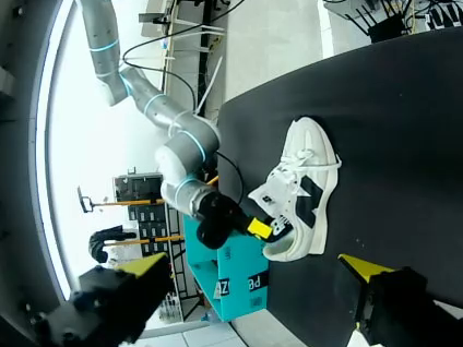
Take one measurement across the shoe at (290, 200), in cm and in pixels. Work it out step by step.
Physical size ≈ 28.3 cm
Edges: (279, 260), (306, 117)
Size in the image = √((306 - 279)² + (260 - 117)²) = 146 px
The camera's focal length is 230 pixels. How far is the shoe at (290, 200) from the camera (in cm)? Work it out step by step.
Depth = focal length × physical size / size in the image = 230 × 28.3 / 146 = 44.6 cm
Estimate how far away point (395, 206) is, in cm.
30.6
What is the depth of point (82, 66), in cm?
235.4
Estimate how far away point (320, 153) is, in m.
0.412
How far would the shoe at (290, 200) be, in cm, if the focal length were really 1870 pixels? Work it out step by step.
Depth = focal length × physical size / size in the image = 1870 × 28.3 / 146 = 362.5 cm
